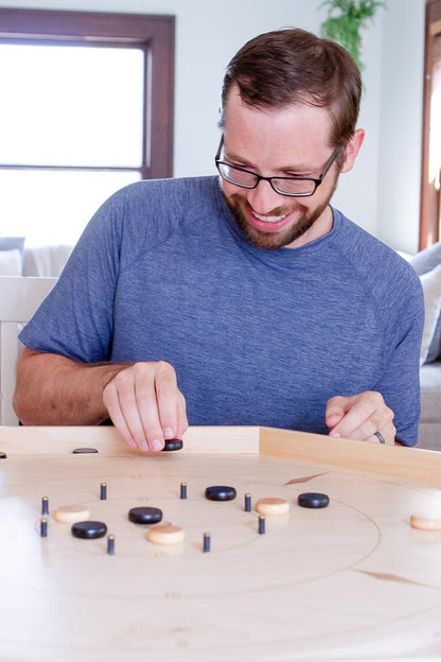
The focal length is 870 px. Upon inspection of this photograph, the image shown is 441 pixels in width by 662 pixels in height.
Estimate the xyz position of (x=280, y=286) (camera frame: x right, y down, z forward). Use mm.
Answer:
(104, -76, 1514)

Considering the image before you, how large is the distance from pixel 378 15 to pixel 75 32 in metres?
1.66

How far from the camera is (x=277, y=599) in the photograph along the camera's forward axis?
654mm

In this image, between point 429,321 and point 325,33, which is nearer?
point 429,321

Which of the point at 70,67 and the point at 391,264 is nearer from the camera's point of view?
the point at 391,264

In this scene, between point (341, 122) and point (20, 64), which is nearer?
point (341, 122)

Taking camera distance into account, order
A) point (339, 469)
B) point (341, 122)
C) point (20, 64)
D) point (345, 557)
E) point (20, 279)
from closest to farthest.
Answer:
point (345, 557)
point (339, 469)
point (341, 122)
point (20, 279)
point (20, 64)

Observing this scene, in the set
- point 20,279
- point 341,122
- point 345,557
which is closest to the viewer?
point 345,557

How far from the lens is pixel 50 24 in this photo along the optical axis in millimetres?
4613

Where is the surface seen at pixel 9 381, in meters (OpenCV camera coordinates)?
(-0.43, 0.10, 1.76)

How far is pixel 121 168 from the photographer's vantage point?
4812mm

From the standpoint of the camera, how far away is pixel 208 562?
0.74 metres

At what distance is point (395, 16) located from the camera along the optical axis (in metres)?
4.62

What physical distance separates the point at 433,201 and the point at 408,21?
0.95 m

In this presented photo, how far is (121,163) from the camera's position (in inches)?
190

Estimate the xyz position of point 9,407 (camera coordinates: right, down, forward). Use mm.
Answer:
(-434, 158, 1796)

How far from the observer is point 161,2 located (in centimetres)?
472

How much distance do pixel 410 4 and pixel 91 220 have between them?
134 inches

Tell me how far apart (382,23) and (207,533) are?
4.57 metres

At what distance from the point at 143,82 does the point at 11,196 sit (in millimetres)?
958

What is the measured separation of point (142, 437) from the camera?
3.57 ft

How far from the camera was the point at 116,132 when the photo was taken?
4805mm

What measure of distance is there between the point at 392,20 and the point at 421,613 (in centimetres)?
452
